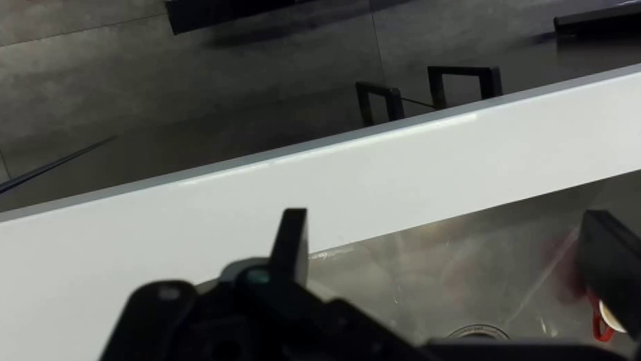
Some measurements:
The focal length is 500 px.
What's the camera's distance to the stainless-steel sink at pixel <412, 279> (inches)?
24.6 inches
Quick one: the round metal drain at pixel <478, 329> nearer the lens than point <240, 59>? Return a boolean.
true
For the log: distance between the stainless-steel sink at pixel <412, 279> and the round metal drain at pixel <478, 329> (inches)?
4.7 inches
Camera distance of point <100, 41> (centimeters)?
114.3 centimeters
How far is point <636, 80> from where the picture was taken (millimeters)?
411 millimeters
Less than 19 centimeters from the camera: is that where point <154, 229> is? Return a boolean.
false
